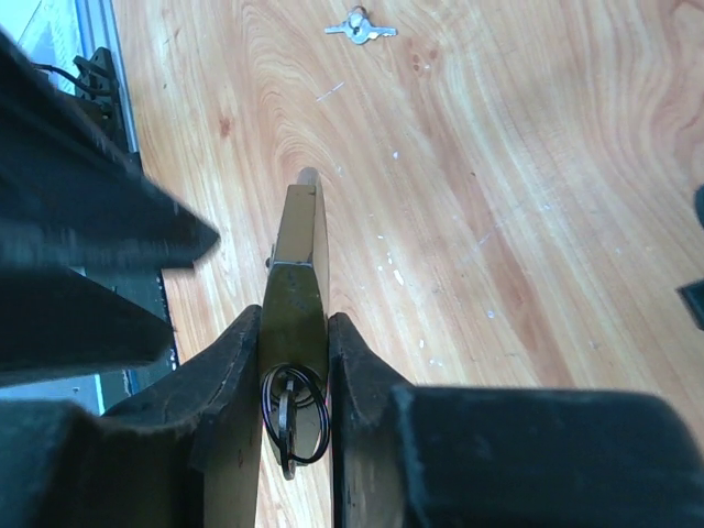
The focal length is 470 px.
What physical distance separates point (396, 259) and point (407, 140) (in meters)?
0.068

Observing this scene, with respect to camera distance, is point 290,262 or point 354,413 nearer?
point 354,413

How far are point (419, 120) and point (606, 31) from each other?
9.4cm

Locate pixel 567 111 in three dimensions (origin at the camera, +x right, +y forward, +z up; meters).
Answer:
(0.098, 0.224, 0.070)

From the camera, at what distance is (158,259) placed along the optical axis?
96 mm

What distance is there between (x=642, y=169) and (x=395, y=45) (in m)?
0.152

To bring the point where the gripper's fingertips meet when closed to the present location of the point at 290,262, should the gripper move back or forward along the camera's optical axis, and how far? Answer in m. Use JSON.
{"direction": "back", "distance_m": 0.037}

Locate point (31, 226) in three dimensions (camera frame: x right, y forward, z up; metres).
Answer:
(-0.057, 0.080, 0.007)

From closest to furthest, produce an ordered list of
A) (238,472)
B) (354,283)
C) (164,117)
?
(238,472) < (354,283) < (164,117)

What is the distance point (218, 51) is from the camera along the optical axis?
0.382 meters

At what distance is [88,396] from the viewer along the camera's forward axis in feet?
1.485

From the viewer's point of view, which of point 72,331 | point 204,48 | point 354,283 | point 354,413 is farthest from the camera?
point 204,48

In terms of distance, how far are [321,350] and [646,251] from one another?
0.505 ft

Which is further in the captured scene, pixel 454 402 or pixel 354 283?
pixel 354 283

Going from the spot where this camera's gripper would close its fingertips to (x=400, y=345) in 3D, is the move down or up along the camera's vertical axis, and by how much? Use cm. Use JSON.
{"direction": "down", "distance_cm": 2.8}

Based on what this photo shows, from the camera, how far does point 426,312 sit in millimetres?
256

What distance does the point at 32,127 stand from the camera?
9.6 cm

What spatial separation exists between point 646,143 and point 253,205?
23.7 centimetres

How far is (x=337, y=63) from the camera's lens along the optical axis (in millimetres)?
306

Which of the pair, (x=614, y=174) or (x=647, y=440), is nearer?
(x=647, y=440)

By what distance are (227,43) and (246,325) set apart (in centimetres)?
32.7

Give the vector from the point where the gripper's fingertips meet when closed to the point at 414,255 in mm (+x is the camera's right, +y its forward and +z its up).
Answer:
(51, 114, 22)

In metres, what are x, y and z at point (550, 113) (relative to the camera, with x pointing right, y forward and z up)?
(0.093, 0.228, 0.071)

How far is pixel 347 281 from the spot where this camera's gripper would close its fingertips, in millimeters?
140

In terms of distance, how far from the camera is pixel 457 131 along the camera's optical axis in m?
0.254

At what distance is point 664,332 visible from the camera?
7.71 inches

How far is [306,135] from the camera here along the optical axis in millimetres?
316
